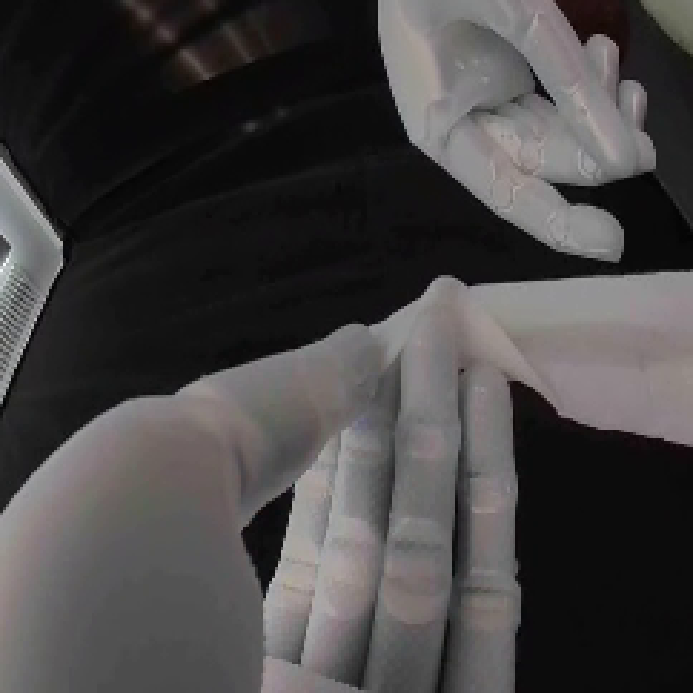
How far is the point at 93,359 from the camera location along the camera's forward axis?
2.996ft

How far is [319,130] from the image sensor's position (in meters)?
1.169

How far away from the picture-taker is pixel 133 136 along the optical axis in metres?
1.183

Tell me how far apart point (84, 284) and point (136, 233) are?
0.763ft

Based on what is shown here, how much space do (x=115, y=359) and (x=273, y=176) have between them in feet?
2.055

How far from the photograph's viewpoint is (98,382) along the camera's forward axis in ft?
2.807

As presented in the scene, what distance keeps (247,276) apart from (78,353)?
54.4 cm

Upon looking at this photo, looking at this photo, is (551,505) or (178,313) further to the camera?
(178,313)

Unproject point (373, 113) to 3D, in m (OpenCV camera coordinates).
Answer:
(0.104, -0.540, 1.118)

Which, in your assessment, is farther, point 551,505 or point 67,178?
point 67,178

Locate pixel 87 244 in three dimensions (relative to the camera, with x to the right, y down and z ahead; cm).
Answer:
(-98.2, -38.1, 132.2)

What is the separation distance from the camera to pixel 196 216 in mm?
1148

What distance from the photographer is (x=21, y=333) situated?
42.31 inches

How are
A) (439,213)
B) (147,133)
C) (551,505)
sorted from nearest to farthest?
(551,505) < (439,213) < (147,133)

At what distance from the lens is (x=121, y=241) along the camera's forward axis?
122.4cm

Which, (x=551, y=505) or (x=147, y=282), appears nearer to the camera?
(x=551, y=505)

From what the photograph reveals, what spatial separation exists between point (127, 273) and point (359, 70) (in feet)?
2.847

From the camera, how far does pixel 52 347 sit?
1.013 m

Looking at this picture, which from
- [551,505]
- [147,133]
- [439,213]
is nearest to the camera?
[551,505]

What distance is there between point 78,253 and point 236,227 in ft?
2.575

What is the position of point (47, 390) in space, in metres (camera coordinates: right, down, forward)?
(-0.851, 0.061, 0.901)

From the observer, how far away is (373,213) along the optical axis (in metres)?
0.937

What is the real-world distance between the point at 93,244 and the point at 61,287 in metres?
0.184
